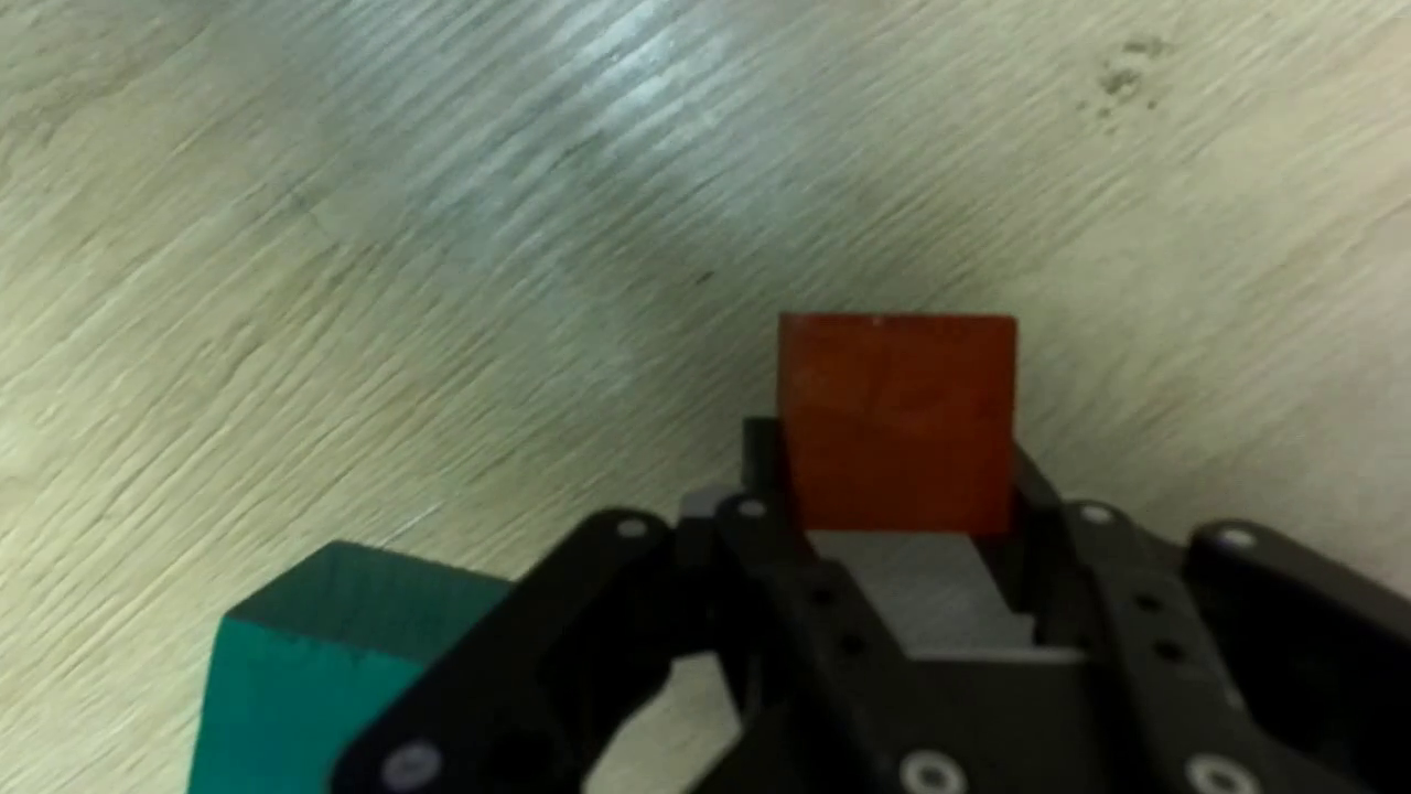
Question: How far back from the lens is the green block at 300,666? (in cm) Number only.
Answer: 16.3

